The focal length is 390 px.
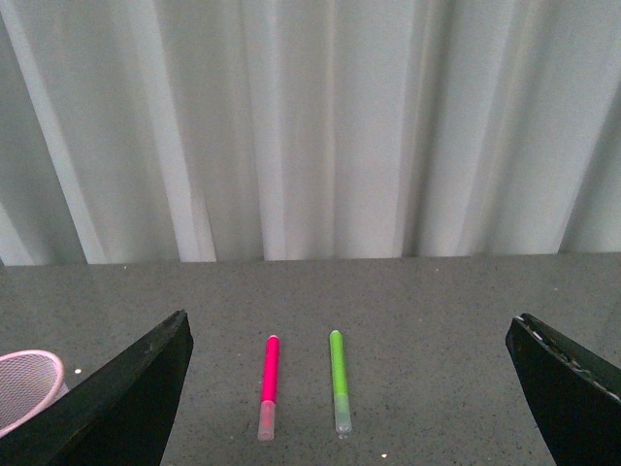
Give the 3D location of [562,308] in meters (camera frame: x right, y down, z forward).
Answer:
(0.357, 0.100, 0.543)

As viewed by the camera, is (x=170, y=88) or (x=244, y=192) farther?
(x=244, y=192)

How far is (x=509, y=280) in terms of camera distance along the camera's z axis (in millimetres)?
604

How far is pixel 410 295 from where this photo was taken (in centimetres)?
57.6

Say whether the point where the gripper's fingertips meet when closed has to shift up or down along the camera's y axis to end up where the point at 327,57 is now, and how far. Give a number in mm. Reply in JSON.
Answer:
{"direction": "up", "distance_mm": 268}

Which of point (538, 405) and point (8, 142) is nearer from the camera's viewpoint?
point (538, 405)

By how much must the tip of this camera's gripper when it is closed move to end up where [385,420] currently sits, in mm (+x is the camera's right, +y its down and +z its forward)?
(69, 165, 293)

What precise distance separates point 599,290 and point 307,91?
20.72 inches

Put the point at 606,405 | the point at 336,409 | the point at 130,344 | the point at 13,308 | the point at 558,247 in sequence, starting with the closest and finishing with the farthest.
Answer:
the point at 606,405
the point at 336,409
the point at 130,344
the point at 13,308
the point at 558,247

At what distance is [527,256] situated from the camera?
662 mm

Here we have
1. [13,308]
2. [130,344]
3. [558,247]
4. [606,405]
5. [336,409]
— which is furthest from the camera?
[558,247]

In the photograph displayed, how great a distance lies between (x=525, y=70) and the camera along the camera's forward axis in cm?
53.3

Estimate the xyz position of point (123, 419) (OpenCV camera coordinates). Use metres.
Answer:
(-0.034, 0.034, 0.071)

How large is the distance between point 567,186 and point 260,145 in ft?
1.563

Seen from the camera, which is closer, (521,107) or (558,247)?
(521,107)

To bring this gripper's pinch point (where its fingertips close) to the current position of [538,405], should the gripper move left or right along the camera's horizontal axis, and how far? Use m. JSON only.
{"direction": "right", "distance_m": 0.044}

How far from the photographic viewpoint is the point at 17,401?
1.118ft

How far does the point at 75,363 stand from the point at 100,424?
49.1cm

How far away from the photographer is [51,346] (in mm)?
494

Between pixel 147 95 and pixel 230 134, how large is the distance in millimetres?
126

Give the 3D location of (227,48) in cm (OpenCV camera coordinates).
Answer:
(-11.4, -25.9, 52.4)

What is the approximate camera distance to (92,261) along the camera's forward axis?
0.667m

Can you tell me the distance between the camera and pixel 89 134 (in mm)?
554

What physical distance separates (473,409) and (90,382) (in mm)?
423

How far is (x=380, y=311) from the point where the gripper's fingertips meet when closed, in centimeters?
46.1

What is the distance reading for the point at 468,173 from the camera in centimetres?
58.9

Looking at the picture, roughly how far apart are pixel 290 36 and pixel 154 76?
0.599 feet
